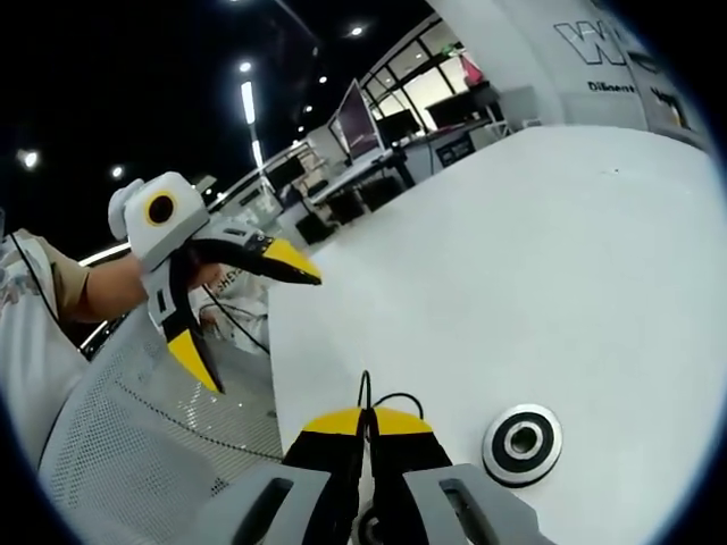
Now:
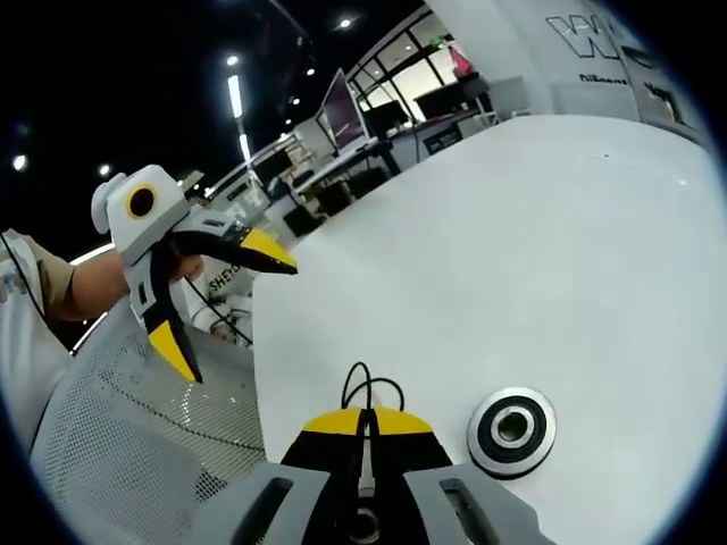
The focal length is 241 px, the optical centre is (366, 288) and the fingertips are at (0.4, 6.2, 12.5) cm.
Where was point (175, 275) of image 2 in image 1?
[193, 282]
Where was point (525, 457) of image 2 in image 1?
[534, 467]
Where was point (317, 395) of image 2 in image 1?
[334, 406]
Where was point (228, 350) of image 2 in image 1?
[248, 360]
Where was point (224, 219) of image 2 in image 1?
[245, 228]
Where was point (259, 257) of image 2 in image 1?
[282, 267]
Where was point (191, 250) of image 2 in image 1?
[211, 258]
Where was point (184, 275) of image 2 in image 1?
[202, 283]
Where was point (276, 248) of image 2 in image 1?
[299, 258]
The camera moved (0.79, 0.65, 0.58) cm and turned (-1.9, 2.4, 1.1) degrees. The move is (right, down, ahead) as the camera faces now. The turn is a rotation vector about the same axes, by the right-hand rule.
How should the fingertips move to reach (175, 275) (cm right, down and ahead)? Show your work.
Same point in image 1: (193, 282)
Lens distortion: too large to triangulate
Depth ~ 18.5 cm
Right of the camera ~ -19.1 cm
Down from the camera ~ -1.3 cm
From the fingertips = (right, down, depth) - fingertips = (-19.1, -1.3, 18.5) - (0.4, 6.2, 12.5) = (-19.5, -7.5, 6.0) cm
Is that point where the fingertips would close? no
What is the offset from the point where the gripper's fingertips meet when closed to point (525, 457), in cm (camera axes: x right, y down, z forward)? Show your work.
Same point in image 1: (534, 467)
Lens distortion: too large to triangulate
Depth ~ 6.2 cm
Right of the camera ~ 6.4 cm
Down from the camera ~ 6.8 cm
From the fingertips = (right, down, depth) - fingertips = (6.4, 6.8, 6.2) - (0.4, 6.2, 12.5) = (6.0, 0.6, -6.3) cm
Is that point where the fingertips would close? no
